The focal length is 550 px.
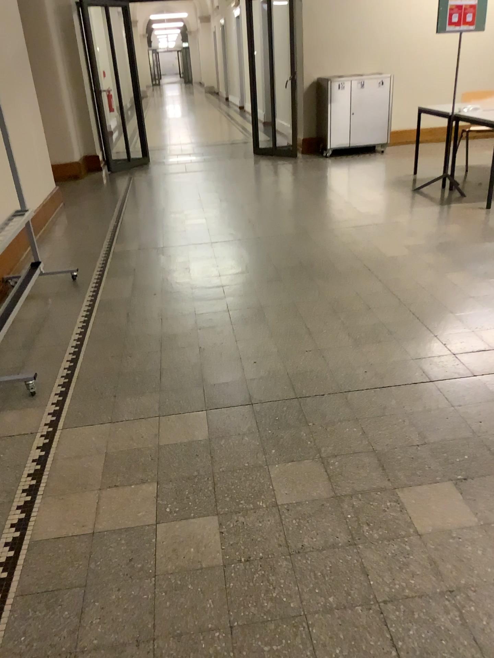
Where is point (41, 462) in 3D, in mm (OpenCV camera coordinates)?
(-777, 535, 2078)

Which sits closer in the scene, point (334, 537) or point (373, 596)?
point (373, 596)

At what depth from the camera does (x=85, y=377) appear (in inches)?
104

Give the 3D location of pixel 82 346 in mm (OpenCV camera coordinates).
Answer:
(-878, 135, 2941)

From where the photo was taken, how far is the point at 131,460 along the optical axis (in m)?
2.07

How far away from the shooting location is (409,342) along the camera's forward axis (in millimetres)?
2742

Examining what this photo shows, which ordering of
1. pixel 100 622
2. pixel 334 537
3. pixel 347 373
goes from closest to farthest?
pixel 100 622 → pixel 334 537 → pixel 347 373

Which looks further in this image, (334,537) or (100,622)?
(334,537)

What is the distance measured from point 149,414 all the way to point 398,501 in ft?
3.57

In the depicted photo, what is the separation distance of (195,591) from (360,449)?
80cm

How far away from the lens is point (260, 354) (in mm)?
2744

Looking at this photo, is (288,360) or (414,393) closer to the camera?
(414,393)

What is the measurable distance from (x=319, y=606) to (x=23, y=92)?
12.3 feet

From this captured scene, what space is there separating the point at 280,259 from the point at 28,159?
1.88 meters

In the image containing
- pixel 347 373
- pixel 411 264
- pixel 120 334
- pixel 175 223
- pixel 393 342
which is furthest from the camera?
pixel 175 223

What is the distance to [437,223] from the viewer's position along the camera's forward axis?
14.8 feet

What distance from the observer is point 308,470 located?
1956mm

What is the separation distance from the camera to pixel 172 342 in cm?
293

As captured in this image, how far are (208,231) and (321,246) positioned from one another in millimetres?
1049

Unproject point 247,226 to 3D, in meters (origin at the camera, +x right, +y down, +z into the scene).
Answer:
(0.01, -0.83, 4.73)

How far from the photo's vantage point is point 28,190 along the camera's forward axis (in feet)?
12.3

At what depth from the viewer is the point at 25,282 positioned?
3443 mm

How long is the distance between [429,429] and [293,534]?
2.42ft
